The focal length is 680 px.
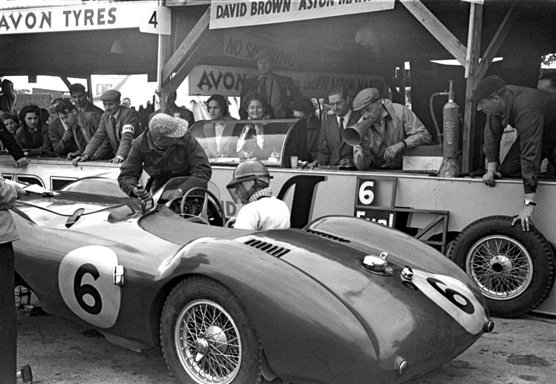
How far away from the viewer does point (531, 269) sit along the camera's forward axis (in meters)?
5.51

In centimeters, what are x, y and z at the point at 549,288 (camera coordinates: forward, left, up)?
(549, -219, -78)

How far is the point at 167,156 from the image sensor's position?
6.14 m

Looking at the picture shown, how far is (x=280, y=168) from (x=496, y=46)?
98.3 inches

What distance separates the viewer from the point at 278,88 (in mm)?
8844

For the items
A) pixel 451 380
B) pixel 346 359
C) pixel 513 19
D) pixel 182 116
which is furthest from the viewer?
pixel 182 116

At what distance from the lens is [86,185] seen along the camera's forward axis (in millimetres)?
5930

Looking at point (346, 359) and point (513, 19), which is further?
point (513, 19)

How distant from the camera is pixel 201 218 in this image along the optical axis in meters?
4.81

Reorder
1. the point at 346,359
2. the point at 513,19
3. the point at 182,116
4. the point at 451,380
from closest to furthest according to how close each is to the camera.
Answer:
1. the point at 346,359
2. the point at 451,380
3. the point at 513,19
4. the point at 182,116

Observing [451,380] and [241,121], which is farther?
[241,121]

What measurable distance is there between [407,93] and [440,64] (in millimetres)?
1468

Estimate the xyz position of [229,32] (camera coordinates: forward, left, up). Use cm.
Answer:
(902, 65, 211)

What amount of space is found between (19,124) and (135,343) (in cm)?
799

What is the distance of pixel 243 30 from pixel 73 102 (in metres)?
3.12

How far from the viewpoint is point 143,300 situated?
3.83 meters

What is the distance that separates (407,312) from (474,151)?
4062mm

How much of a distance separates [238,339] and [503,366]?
1927mm

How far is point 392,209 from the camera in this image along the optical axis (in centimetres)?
646

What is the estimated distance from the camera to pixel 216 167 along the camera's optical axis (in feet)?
25.4

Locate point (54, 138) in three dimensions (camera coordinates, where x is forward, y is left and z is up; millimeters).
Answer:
(10305, 3388, 808)

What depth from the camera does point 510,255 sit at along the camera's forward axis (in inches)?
223
